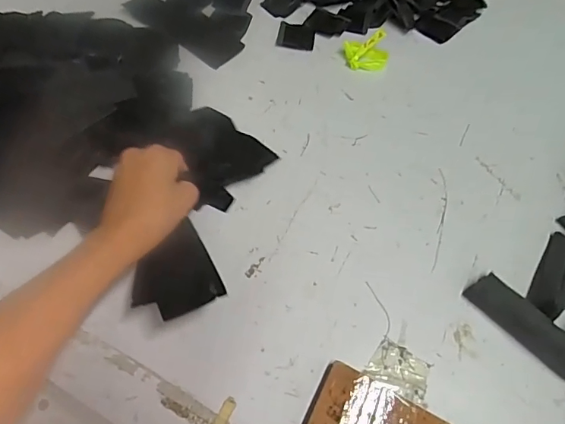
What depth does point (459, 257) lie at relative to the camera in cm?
46.2

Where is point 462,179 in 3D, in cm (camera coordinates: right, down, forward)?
(19.6, -3.5, 51.4)

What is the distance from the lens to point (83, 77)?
18.98 inches

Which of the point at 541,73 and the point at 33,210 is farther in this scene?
the point at 541,73

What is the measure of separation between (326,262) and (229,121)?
19.5 cm

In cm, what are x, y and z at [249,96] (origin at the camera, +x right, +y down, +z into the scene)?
(-4.0, -13.8, 54.1)

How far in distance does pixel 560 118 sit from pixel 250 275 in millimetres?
442

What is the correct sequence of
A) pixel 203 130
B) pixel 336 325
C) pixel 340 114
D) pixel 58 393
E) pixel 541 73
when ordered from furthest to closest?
pixel 541 73
pixel 340 114
pixel 203 130
pixel 336 325
pixel 58 393

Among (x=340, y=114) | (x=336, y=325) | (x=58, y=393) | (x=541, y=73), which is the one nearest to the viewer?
(x=58, y=393)

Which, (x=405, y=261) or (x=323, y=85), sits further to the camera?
(x=323, y=85)

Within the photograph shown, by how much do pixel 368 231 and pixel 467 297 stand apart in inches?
4.27

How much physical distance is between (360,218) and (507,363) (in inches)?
7.15

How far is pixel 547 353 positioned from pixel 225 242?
11.77 inches

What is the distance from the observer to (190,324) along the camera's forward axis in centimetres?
38.9

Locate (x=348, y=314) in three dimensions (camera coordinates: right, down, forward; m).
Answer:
(0.060, 0.092, 0.415)

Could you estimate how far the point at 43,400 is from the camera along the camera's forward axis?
0.341m

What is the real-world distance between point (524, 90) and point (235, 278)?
458 millimetres

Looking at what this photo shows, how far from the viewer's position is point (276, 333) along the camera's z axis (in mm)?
397

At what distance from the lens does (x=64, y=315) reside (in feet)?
0.927

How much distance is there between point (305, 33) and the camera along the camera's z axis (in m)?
0.614

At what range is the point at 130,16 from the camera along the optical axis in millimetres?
581

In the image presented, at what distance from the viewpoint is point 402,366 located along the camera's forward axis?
0.396m

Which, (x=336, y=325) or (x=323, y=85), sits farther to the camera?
(x=323, y=85)
